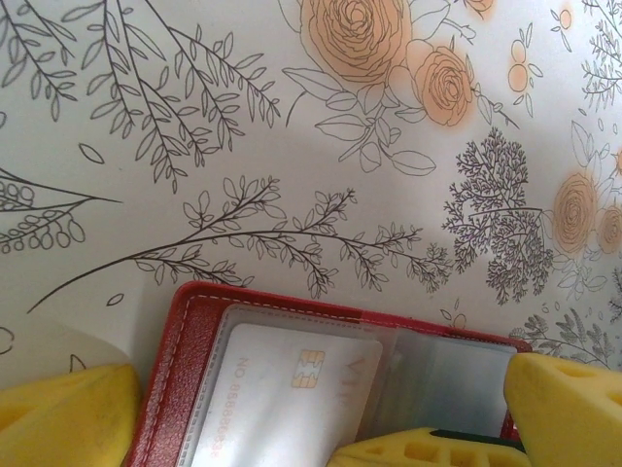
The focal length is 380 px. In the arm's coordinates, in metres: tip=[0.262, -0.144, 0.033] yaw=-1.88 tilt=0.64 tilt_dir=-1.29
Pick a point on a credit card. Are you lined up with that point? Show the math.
Credit card: at (292, 389)
Spot straight below the gripper: (284, 345)
Error right in the picture ≈ 0.001 m
Error up in the picture ≈ -0.014 m
Picture right, in the arm's axes = (cos(yaw), sin(yaw)) = (cos(-1.88), sin(-1.88)) = (-0.304, -0.953)
Picture up, in the arm's axes = (-sin(yaw), cos(yaw)) = (0.953, -0.304)
Move = error right × picture right + error up × picture up = 0.001 × (-0.304, -0.953) + (-0.014) × (0.953, -0.304) = (-0.014, 0.003) m
Goal = tip + move = (0.262, -0.144) + (-0.014, 0.003) = (0.248, -0.141) m
Length of the move = √((-0.014)² + 0.003²) = 0.014 m
Lined up (within 0.02 m)? 0.014 < 0.02, so yes
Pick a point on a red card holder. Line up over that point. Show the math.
Red card holder: at (185, 341)
Spot straight below the gripper: (284, 345)
Error right in the picture ≈ -0.027 m
Error up in the picture ≈ 0.007 m
Picture right, in the arm's axes = (cos(yaw), sin(yaw)) = (cos(-1.88), sin(-1.88)) = (-0.304, -0.953)
Picture up, in the arm's axes = (-sin(yaw), cos(yaw)) = (0.953, -0.304)
Move = error right × picture right + error up × picture up = -0.027 × (-0.304, -0.953) + 0.007 × (0.953, -0.304) = (0.015, 0.024) m
Goal = tip + move = (0.262, -0.144) + (0.015, 0.024) = (0.277, -0.120) m
Length of the move = √(0.015² + 0.024²) = 0.028 m
Lined up to begin with (within 0.02 m)? 0.028 ≥ 0.02, so no
